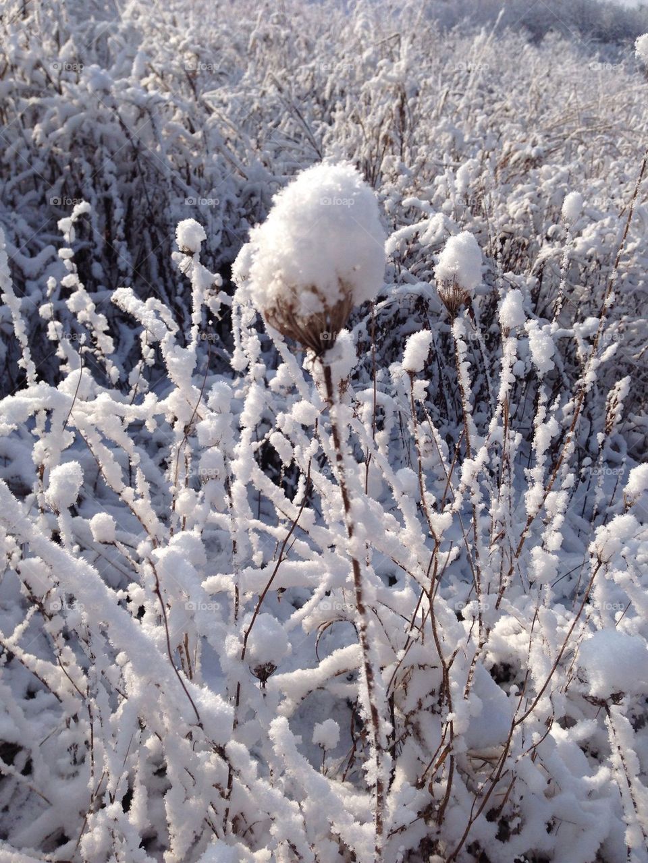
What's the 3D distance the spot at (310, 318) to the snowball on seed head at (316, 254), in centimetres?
2.4

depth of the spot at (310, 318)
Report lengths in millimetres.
290

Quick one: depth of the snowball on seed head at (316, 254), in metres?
0.289

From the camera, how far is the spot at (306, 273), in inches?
11.4

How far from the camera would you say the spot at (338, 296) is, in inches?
11.5

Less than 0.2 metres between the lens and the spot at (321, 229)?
No.

